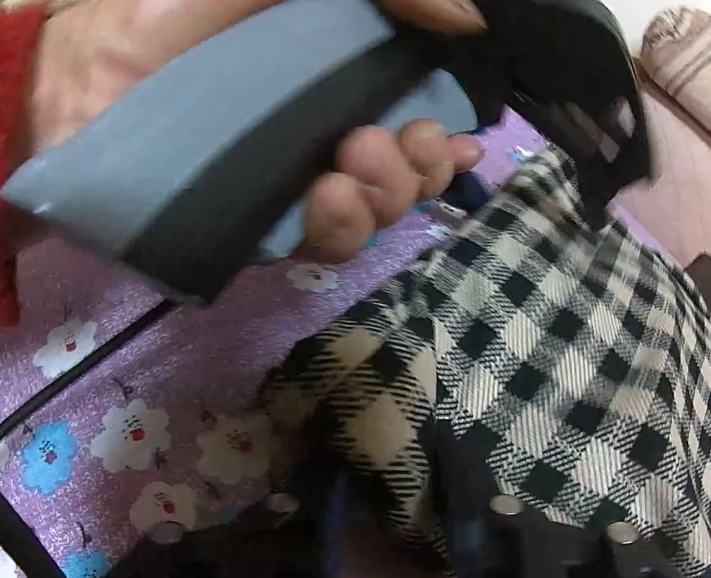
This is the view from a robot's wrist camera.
- Please determine how far apart the spot at <270, 444> and the spot at <149, 515> are. Report lengths in cm. Format: JSON
- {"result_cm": 4.6}
- The spot at <149, 515> — depth in cm? Format: JSON
- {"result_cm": 8.7}
- Checking: how far is the spot at <215, 418> from my camera right now in cm? Format: JSON
- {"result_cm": 11.5}
- What depth does the camera see the spot at <131, 493> at in cm? Format: JSON
- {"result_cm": 8.9}
